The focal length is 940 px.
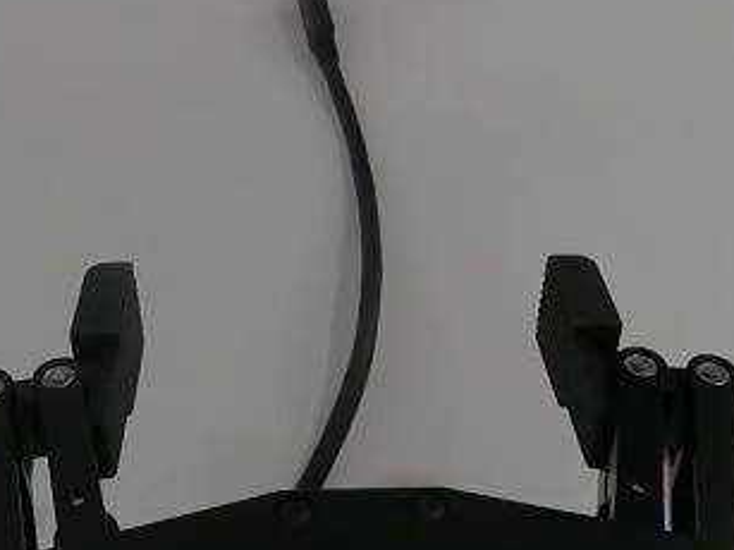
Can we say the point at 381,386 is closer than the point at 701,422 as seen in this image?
No

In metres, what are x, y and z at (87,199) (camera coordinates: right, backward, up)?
(-0.075, -0.247, 0.020)

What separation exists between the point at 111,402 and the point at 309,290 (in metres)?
0.088

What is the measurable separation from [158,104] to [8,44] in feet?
0.198

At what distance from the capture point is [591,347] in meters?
0.157

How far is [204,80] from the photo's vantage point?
0.272 metres

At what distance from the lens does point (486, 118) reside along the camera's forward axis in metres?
0.260

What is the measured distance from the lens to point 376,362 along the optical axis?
0.219 metres

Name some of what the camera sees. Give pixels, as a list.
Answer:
- data cable [364, 199]

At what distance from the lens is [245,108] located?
26.4 centimetres

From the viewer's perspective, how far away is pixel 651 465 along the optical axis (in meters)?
0.139

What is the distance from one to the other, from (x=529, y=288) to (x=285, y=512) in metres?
0.128

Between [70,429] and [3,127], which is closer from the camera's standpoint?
[70,429]

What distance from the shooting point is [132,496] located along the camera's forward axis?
0.664 ft

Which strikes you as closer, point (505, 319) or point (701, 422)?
point (701, 422)

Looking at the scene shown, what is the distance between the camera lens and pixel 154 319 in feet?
0.741

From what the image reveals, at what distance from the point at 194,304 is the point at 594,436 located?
0.110 meters

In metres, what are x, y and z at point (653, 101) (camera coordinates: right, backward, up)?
(0.078, -0.260, 0.048)
